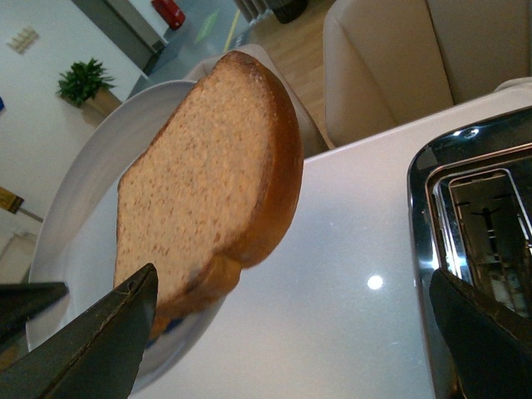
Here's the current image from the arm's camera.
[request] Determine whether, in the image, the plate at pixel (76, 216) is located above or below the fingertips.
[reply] above
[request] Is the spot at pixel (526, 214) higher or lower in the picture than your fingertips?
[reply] higher
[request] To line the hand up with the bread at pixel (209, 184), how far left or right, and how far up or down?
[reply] 3.1 cm left, then 1.0 cm up
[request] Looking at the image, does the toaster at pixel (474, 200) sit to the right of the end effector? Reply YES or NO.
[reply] YES
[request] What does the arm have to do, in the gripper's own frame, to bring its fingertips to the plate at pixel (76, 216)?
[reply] 16.3 cm left, then 7.4 cm down, then 15.0 cm forward
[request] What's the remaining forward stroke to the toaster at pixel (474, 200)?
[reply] 15.2 cm
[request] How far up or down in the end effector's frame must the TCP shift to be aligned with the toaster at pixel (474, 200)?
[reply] 5.9 cm down
